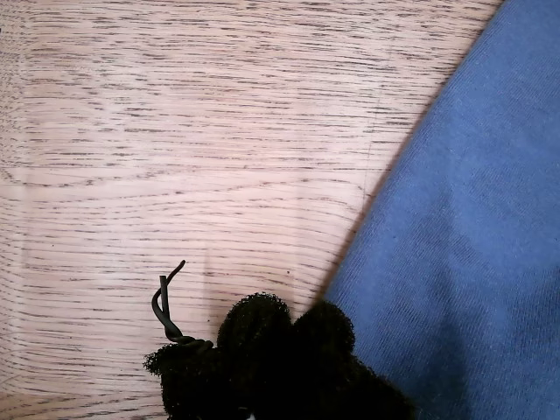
how about point (34, 274), is it farther than 5 inches from the camera
no

i need the depth for point (66, 400)
Measure in inches. Tell me briefly.
Estimated at 3.4 inches.

what is distance between point (395, 79) and point (80, 241)
Measure in inches. Tell me briefly.
I'd say 4.3 inches.

What is the Euclidean distance between point (166, 171) and point (449, 60)? Measure in inches. Tell me briefly.
Roughly 3.9 inches.

Camera distance of point (80, 241)? Measure in inches. Tell me briefly.
Maybe 3.5 inches.

What depth does the camera see point (166, 171) at? Measure in inches. Tell me briefly.
3.6 inches from the camera.

How far from point (38, 266) is point (34, 274)? Measure in inches. Tell me briefly.
About 0.1 inches apart.

